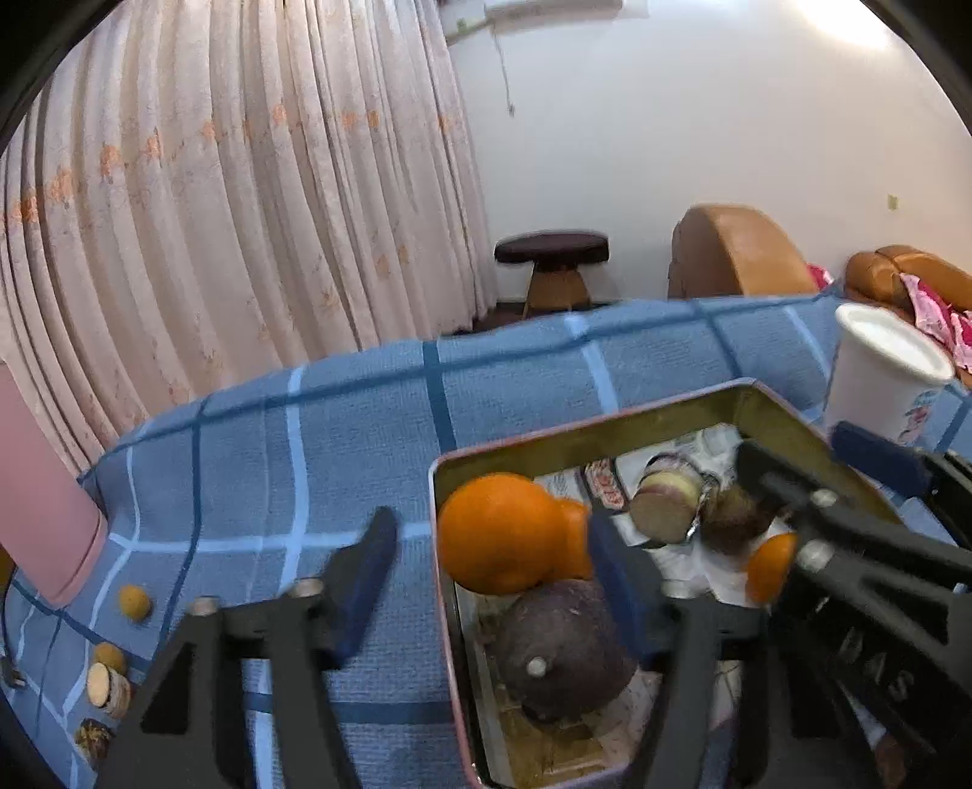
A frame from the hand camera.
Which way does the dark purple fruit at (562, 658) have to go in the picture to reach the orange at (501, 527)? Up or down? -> Up.
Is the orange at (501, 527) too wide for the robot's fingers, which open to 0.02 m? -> Yes.
